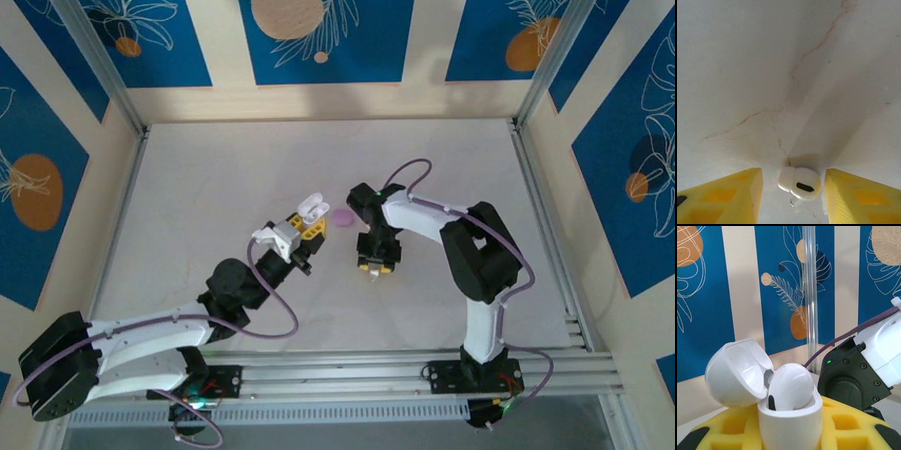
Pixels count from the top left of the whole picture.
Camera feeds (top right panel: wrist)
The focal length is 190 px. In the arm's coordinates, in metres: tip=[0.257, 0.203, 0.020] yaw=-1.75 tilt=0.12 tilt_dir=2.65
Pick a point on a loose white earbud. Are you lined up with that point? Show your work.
Loose white earbud: at (799, 183)
Where the gripper would land: (794, 177)
Error right in the image ~ 0.002 m
Error up in the image ~ -0.001 m
Image right, in the arm's axes = (cos(yaw), sin(yaw)) = (cos(-1.75), sin(-1.75)) = (-0.178, -0.984)
Image up, in the arm's axes = (-sin(yaw), cos(yaw)) = (0.984, -0.178)
Move = error right * image right + error up * image up = 0.002 * (-0.178, -0.984) + (-0.001) * (0.984, -0.178) = (-0.001, -0.002) m
New position = tip + move = (0.257, 0.203) + (-0.001, -0.002) = (0.256, 0.201) m
Length of the move = sqrt((-0.001)**2 + (-0.002)**2) = 0.002 m
Lined up (within 0.02 m)? 0.002 < 0.02, so yes
